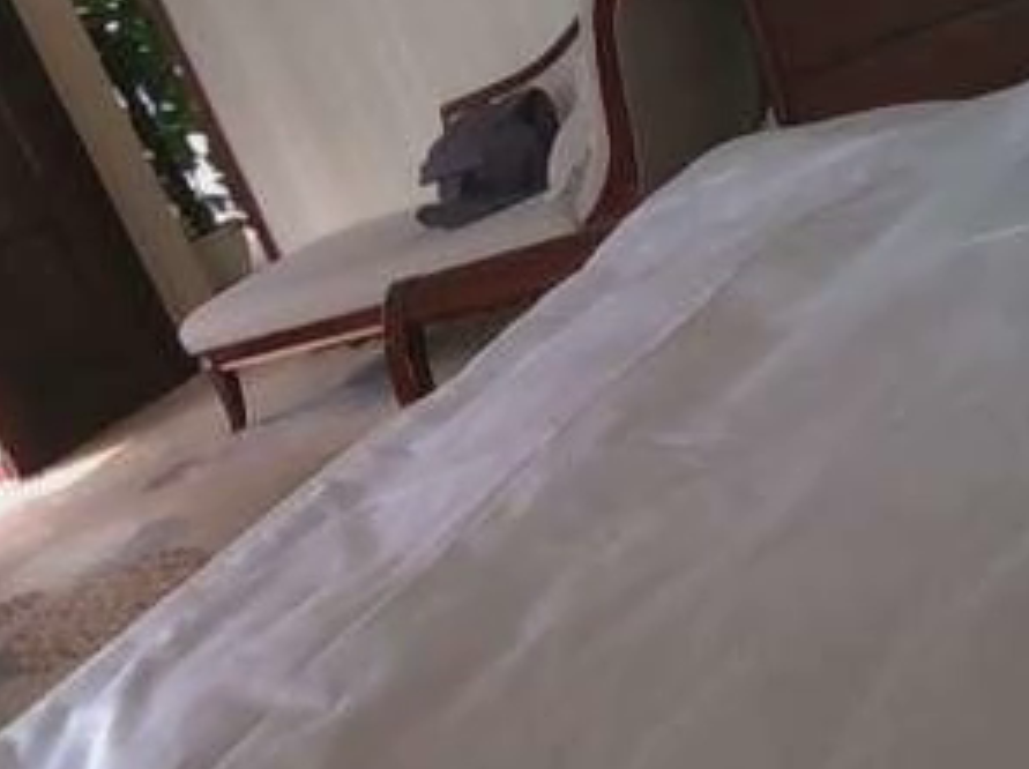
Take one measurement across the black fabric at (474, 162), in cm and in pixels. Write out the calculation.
Actual size ≈ 36.1 cm
Edges: (427, 183), (555, 129)
Size in pixels = √((555 - 427)² + (183 - 129)²) = 139 px
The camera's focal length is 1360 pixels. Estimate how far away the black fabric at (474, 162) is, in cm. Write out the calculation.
Depth = focal length × actual size / size in pixels = 1360 × 36.1 / 139 = 353.2 cm
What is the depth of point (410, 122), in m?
4.094
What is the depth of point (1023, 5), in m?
2.579
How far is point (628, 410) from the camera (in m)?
0.885
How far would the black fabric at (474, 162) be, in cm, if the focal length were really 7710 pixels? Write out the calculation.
Depth = focal length × actual size / size in pixels = 7710 × 36.1 / 139 = 2002.4 cm
